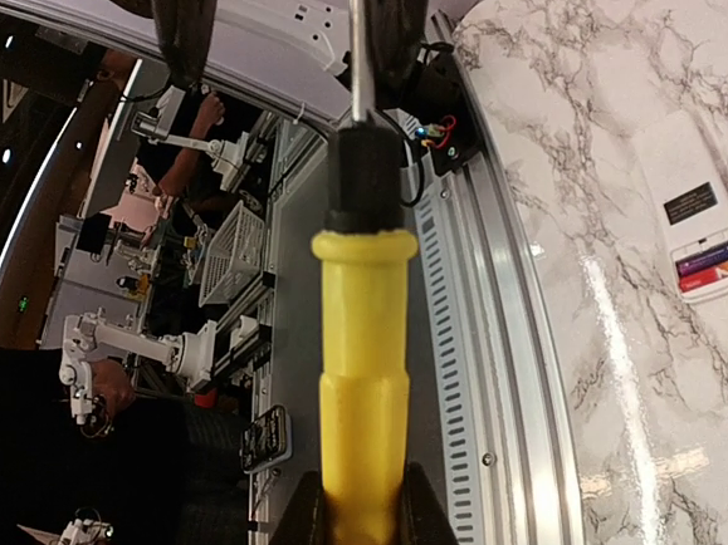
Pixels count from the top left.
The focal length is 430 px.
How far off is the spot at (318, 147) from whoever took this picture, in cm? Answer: 83.5 cm.
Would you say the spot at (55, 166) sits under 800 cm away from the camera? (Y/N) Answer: Y.
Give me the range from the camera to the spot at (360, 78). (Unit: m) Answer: 0.073 m.
